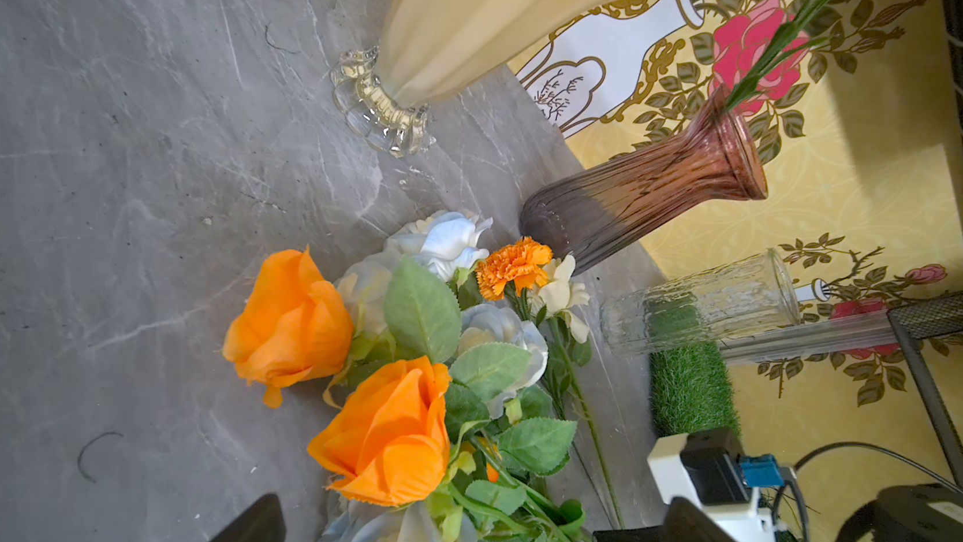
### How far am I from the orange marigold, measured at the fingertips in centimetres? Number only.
26.7

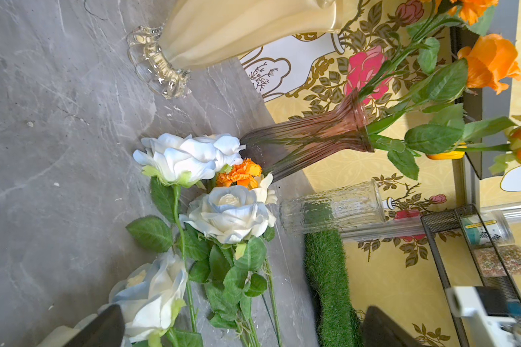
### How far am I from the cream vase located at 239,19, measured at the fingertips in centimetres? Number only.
24.4

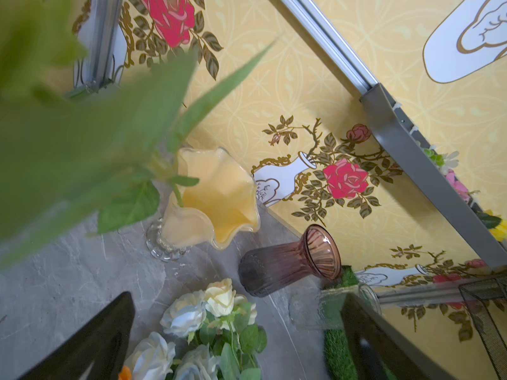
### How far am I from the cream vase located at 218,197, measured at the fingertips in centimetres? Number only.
27.6

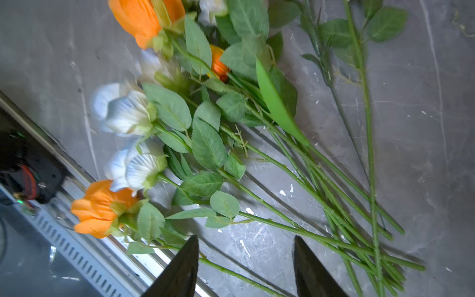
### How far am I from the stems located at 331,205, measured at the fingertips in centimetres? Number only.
17.9

